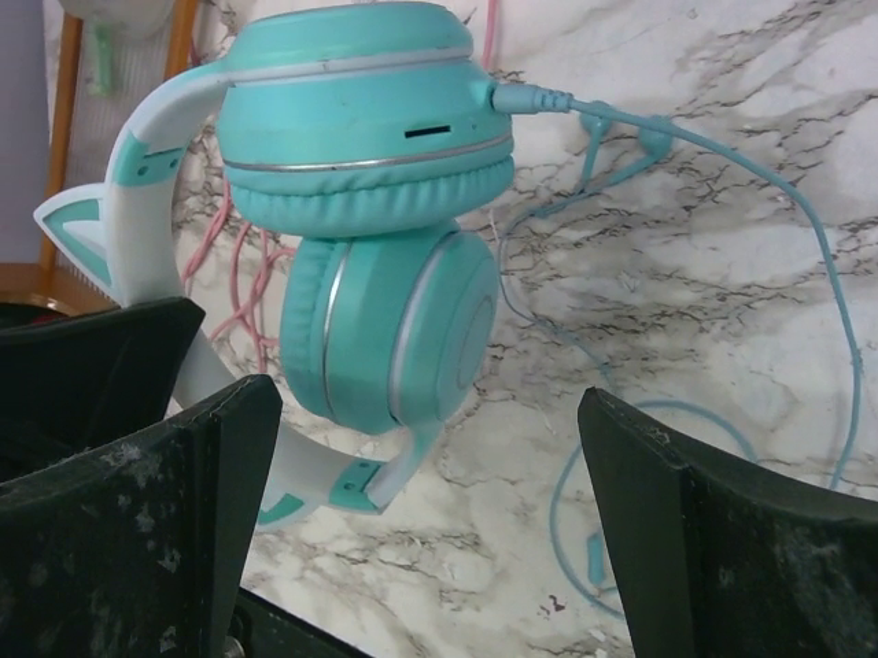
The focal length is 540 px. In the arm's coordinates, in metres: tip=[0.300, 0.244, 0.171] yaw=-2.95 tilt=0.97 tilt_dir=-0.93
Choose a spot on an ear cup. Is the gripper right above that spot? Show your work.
Ear cup: pixel (398, 206)
Spot straight below the gripper: (594, 360)
Error right in the picture: about 0.000 m
Error up in the picture: about 0.053 m
Picture right, in the arm's axes = (cos(yaw), sin(yaw)) = (cos(-2.95), sin(-2.95)) = (-0.982, -0.190)
Picture up, in the arm's axes = (-sin(yaw), cos(yaw)) = (0.190, -0.982)
Move = error right * picture right + error up * picture up = 0.000 * (-0.982, -0.190) + 0.053 * (0.190, -0.982) = (0.010, -0.052) m
Target = tip + move = (0.300, 0.244) + (0.010, -0.052) = (0.310, 0.192) m
Distance to move = sqrt(0.010^2 + (-0.052)^2) = 0.053 m
Lined up (within 0.02 m)? 0.053 >= 0.02, so no
